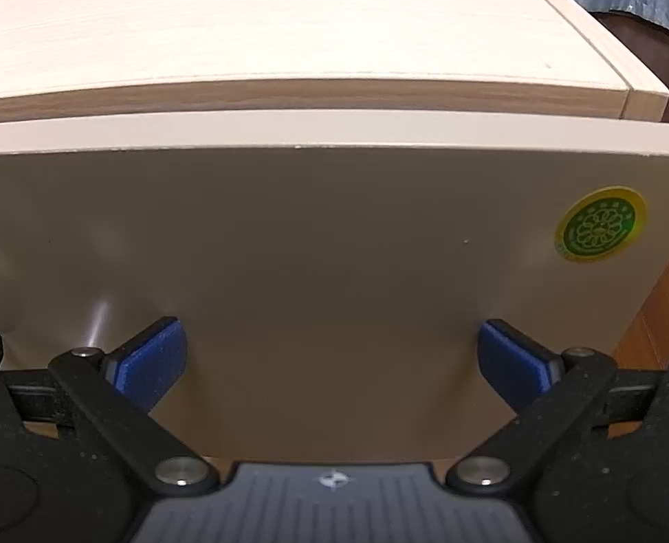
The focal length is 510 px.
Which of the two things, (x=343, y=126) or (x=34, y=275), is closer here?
(x=343, y=126)

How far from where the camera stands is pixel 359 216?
0.107m

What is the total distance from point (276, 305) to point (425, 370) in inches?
1.99

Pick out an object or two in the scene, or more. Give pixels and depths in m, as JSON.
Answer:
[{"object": "green sticker", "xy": [599, 225], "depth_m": 0.110}, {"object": "drawer", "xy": [243, 254], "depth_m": 0.115}, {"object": "light-wood bedside cabinet", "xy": [235, 20], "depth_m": 0.150}]

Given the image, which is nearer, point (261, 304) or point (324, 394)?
point (261, 304)

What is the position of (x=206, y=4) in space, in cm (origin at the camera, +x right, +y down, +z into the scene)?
(-4.6, -9.4, 16.2)

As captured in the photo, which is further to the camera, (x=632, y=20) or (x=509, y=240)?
(x=632, y=20)

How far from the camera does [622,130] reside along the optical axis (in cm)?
10.1

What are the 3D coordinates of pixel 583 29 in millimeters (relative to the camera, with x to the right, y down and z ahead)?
(93, -86, 160)

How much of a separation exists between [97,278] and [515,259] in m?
0.103

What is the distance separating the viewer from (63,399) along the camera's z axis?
0.078 meters

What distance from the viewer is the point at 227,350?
14.1 centimetres

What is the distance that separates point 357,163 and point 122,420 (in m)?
0.063

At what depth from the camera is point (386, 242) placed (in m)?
0.113

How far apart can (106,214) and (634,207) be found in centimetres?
12.1

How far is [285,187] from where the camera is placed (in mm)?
102

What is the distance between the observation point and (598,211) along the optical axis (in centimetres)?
10.7

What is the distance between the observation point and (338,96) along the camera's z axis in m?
0.123
